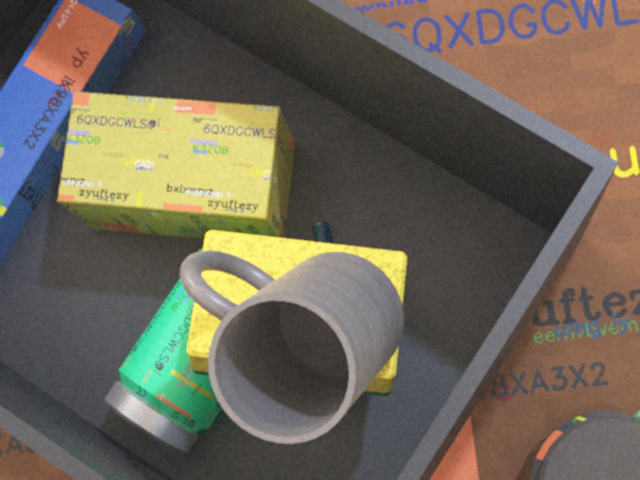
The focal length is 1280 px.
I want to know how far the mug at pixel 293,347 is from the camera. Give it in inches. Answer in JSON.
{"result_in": 25.5}

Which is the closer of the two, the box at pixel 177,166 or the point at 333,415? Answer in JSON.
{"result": "point at 333,415"}

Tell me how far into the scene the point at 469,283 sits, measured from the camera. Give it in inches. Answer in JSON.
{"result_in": 29.8}

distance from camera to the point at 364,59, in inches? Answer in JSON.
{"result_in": 26.0}

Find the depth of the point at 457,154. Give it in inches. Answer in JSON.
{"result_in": 28.4}

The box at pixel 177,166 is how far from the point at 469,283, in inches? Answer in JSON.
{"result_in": 7.3}

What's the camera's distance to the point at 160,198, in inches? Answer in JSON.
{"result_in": 27.9}

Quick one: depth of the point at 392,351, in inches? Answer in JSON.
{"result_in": 24.4}

